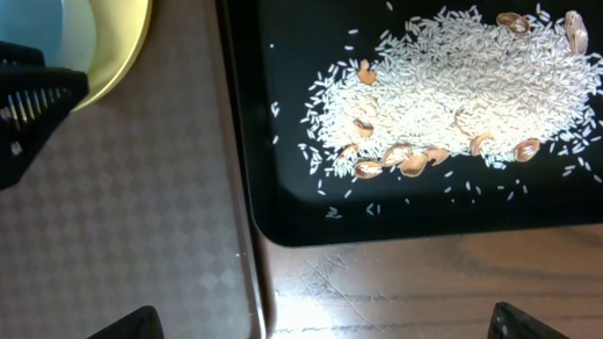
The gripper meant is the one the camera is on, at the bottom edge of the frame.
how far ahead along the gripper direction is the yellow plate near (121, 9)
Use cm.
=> 22.6
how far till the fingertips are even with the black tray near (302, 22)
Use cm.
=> 21.7
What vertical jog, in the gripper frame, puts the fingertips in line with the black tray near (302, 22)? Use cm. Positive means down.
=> -7.5
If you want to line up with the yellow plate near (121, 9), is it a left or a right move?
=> left
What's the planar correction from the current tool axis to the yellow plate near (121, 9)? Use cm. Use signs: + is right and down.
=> (-14.2, -8.4)
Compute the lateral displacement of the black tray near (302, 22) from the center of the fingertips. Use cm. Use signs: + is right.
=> -1.2
